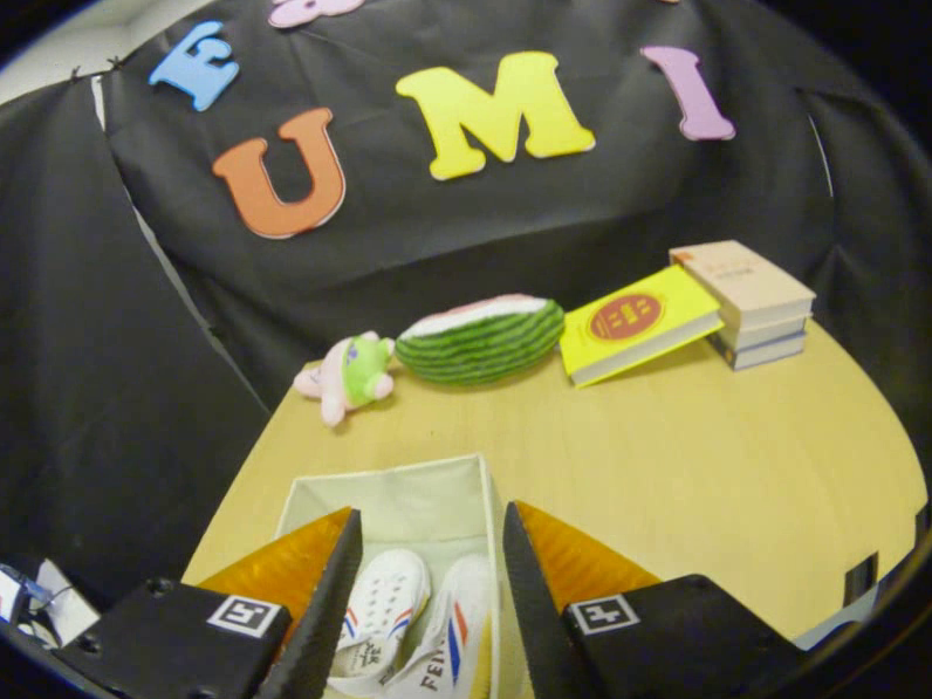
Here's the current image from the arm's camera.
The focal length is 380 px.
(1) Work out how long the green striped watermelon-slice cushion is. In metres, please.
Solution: 0.284
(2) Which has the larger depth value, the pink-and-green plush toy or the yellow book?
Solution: pink-and-green plush toy
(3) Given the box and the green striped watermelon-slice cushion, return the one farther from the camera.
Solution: green striped watermelon-slice cushion
